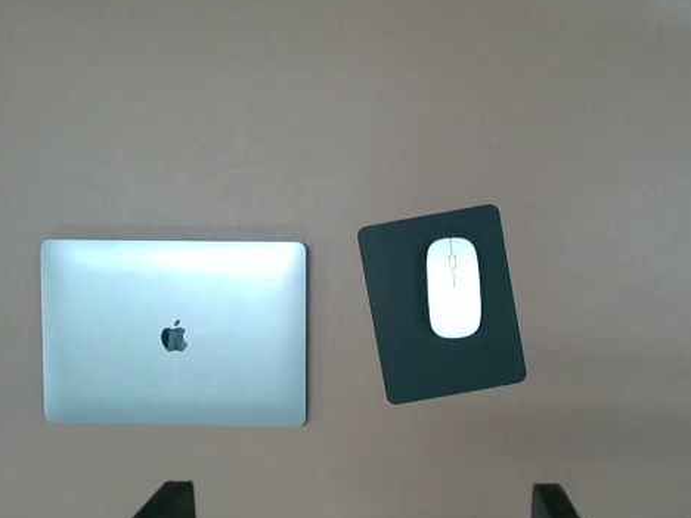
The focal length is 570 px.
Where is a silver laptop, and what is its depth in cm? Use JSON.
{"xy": [166, 331], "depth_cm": 65.3}
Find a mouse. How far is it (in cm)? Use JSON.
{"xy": [455, 304], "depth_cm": 64.7}
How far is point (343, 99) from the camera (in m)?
0.651
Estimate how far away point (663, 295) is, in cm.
66.1
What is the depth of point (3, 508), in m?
0.668
